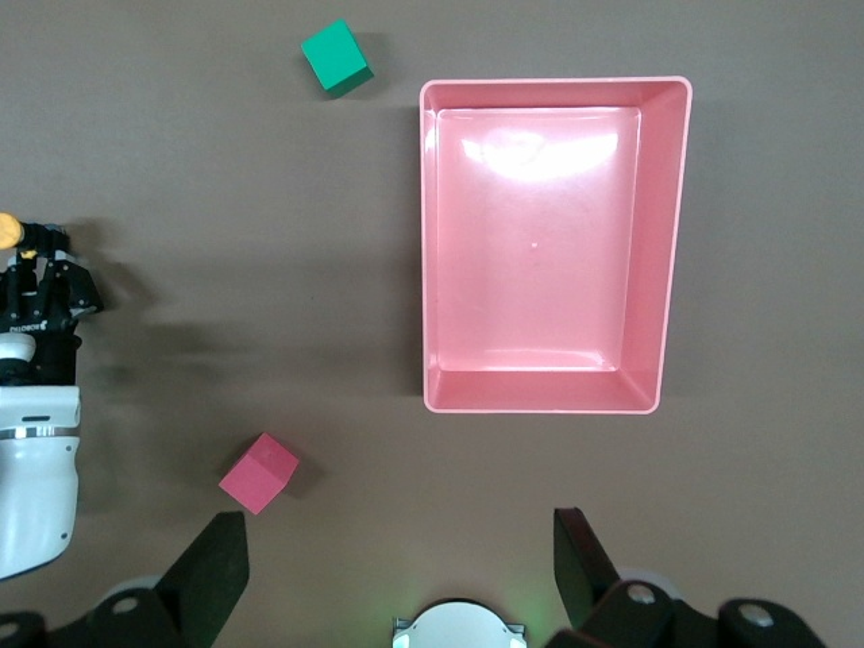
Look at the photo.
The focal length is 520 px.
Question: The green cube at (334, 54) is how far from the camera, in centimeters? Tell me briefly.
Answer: It's about 50.7 centimeters away.

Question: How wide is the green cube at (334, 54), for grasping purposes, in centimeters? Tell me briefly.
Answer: Somewhere near 4.8 centimeters.

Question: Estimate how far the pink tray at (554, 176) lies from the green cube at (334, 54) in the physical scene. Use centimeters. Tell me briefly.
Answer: approx 25.9 centimeters

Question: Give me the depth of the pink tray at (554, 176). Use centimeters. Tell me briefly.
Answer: The pink tray at (554, 176) sits about 57.3 centimeters away.

